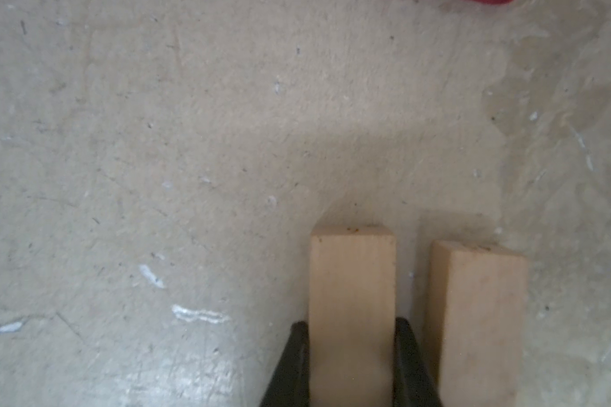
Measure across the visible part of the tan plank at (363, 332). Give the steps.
Real size: about 2.4 cm
Endpoints: (309, 331), (393, 333)
Apparent size = sqrt((393 - 309)^2 + (333 - 331)^2) = 84 px
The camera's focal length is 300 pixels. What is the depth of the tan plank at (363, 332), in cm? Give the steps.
Depth = focal length * real size / apparent size = 300 * 2.4 / 84 = 8.6 cm
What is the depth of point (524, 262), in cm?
8.8
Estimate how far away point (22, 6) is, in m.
0.092
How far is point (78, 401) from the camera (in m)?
0.093
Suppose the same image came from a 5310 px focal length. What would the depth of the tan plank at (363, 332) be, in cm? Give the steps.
Depth = focal length * real size / apparent size = 5310 * 2.4 / 84 = 151.7 cm
